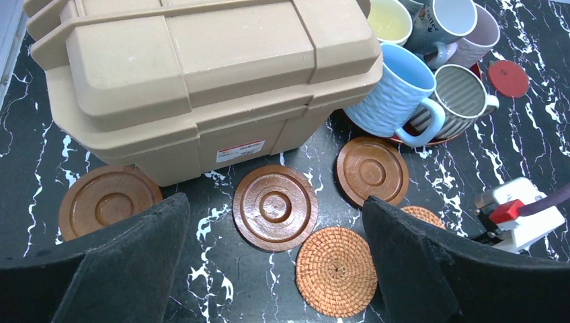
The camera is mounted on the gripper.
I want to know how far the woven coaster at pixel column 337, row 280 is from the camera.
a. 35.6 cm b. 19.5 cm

a

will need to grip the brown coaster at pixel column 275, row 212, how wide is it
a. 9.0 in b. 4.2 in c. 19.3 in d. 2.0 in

b

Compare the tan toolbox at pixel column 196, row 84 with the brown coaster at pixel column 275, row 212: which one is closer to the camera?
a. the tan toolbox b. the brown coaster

a

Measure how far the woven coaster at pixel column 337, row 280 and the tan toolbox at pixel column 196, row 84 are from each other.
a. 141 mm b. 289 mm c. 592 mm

b

